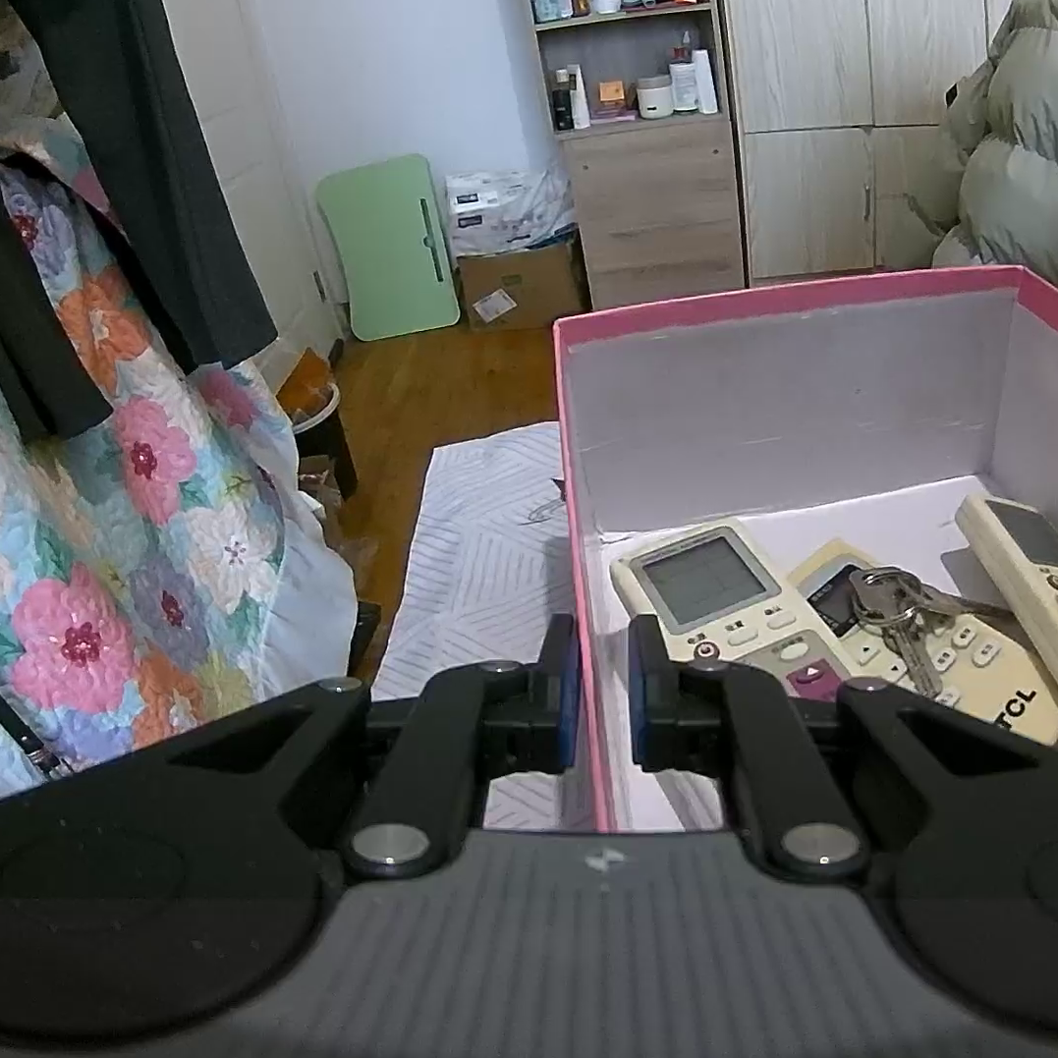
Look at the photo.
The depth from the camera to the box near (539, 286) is 210.9 cm.
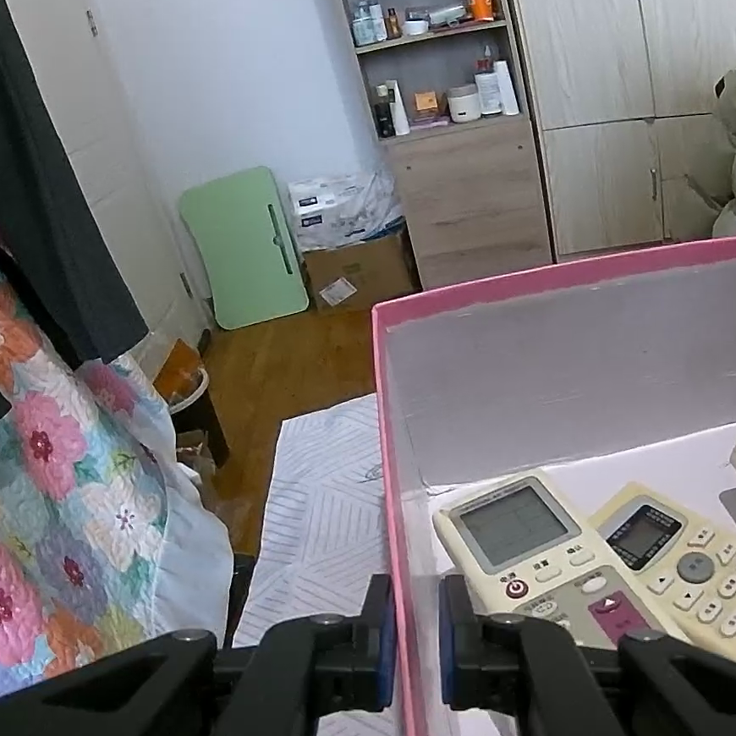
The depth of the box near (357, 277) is 211.3 cm.
